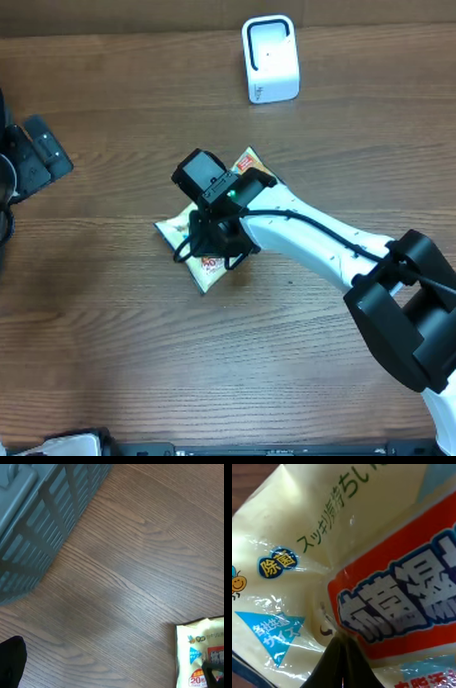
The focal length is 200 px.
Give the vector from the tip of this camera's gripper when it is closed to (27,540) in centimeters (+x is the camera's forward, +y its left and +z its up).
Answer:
(10.6, 8.7, 6.8)

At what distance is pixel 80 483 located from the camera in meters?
0.25

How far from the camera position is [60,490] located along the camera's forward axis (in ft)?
0.67

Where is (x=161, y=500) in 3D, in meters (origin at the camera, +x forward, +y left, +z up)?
(0.411, -0.103, 0.157)

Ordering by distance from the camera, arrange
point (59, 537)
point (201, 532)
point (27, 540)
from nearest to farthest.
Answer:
point (27, 540) < point (59, 537) < point (201, 532)

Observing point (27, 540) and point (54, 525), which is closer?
point (27, 540)

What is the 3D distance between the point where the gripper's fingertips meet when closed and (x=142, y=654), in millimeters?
315

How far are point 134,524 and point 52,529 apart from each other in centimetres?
20.0

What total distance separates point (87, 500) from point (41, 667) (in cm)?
30.8

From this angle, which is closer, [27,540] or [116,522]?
[27,540]

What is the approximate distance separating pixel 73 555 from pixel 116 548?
82mm

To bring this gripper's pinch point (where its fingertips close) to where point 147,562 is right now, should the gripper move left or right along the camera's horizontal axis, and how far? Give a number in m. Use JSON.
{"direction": "right", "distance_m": 0.064}

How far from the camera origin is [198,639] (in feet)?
1.26

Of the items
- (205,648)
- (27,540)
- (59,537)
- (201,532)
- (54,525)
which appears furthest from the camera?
(201,532)

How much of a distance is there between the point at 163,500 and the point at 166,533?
0.230 feet

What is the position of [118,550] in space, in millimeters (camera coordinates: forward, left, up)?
(399, -13, 51)

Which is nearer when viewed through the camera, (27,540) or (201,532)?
(27,540)

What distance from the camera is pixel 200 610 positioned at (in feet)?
1.29

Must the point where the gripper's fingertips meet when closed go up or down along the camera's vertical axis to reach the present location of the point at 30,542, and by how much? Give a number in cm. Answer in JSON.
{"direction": "up", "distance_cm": 6.8}

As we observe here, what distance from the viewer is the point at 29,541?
0.672 ft

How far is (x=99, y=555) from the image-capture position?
0.40 metres

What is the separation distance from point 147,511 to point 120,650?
28.0 cm

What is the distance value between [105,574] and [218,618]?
0.24 m

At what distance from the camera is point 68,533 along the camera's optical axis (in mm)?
344

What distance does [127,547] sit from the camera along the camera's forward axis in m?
0.40

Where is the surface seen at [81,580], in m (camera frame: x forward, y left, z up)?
(0.391, 0.057, -0.009)

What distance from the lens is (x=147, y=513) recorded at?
40.8 centimetres
